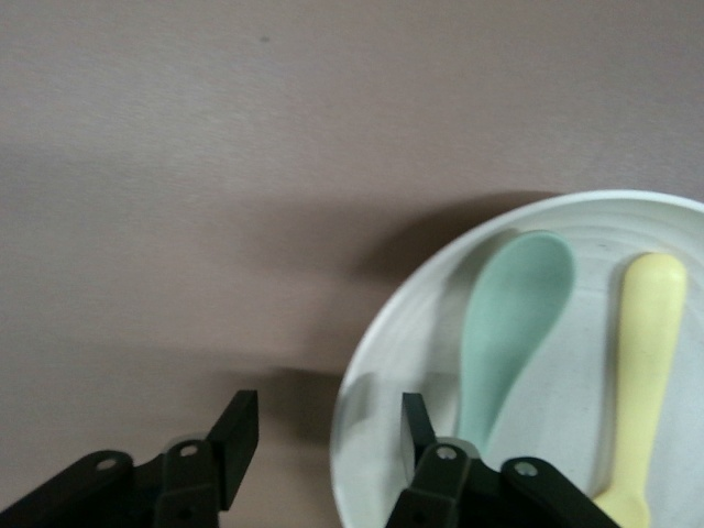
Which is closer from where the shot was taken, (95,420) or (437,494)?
(437,494)

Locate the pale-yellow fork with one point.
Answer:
[645, 363]

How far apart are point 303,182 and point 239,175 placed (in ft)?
0.08

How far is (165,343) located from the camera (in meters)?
0.17

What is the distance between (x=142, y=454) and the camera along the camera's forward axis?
182 millimetres

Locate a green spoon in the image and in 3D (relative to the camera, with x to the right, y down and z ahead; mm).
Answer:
(513, 325), at (64, 23, 172)

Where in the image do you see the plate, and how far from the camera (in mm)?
(573, 439), 190 mm

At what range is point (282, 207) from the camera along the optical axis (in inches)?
6.52

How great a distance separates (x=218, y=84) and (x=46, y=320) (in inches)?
4.55

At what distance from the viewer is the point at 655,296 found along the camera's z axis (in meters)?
0.17

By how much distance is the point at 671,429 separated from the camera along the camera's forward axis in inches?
7.51

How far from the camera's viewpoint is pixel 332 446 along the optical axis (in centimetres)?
16.7

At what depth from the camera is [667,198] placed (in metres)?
0.16

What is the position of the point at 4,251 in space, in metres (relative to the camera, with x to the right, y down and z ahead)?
(-0.135, -0.007, 0.163)

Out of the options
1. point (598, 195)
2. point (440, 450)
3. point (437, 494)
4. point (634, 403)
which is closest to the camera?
point (437, 494)

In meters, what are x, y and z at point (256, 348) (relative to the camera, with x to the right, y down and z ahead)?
(-0.041, 0.033, 0.176)

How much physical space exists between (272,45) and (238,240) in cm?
7.3

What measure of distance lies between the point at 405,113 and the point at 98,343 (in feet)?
0.50

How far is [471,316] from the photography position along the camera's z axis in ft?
0.56

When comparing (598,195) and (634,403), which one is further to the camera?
(634,403)
